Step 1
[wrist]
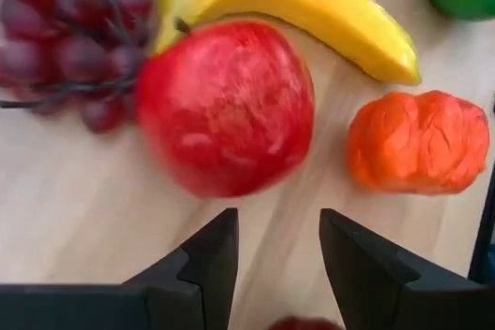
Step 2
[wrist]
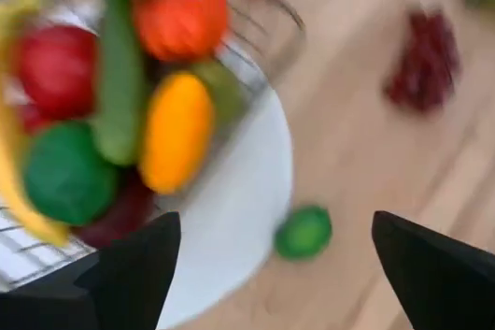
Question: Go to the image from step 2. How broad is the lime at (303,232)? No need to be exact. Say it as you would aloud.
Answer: Six centimetres.

